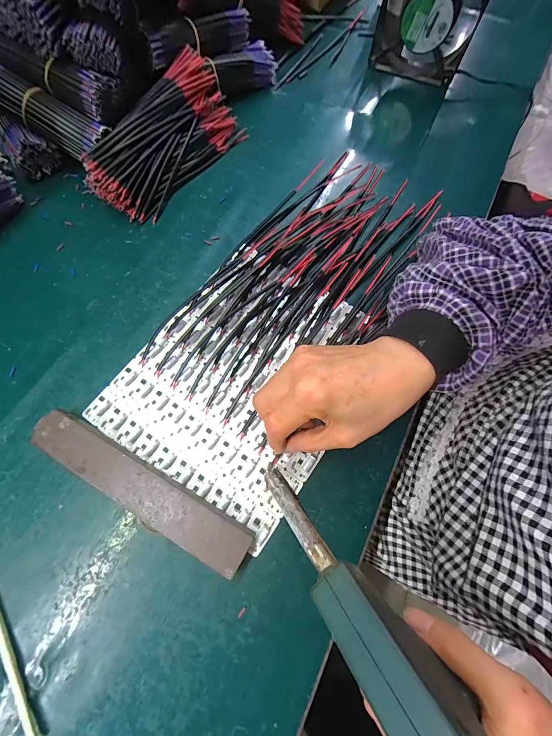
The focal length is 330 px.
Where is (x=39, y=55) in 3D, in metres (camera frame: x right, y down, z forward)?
(-0.246, -0.321, 0.338)

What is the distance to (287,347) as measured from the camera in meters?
0.324

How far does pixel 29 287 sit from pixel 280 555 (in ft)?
1.179

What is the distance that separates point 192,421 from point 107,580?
0.138m

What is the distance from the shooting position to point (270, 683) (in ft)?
0.753

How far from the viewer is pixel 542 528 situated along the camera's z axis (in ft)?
0.674

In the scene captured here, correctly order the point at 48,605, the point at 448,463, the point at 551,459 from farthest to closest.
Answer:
the point at 448,463 > the point at 48,605 > the point at 551,459

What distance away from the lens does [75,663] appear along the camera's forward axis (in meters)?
0.227

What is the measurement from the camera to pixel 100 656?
9.02 inches

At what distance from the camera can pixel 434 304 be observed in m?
0.252

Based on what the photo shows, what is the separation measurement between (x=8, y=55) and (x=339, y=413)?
495 millimetres

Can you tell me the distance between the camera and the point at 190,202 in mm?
391

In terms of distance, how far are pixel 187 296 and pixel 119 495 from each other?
200 millimetres

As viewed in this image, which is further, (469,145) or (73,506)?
(469,145)

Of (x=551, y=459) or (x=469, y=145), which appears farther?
(x=469, y=145)

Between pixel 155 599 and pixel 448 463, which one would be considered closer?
pixel 155 599

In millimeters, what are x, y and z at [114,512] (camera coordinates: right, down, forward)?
(-136, 122, 265)

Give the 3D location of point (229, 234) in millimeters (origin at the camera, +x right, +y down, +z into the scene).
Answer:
(-56, -150, 377)

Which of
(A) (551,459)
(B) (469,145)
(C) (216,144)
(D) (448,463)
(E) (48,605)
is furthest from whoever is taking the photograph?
(B) (469,145)

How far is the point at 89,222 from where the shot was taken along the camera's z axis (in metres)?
0.370

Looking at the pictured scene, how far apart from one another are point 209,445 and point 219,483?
3.3cm

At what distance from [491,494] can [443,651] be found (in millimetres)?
117

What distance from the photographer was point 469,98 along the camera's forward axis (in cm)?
47.0
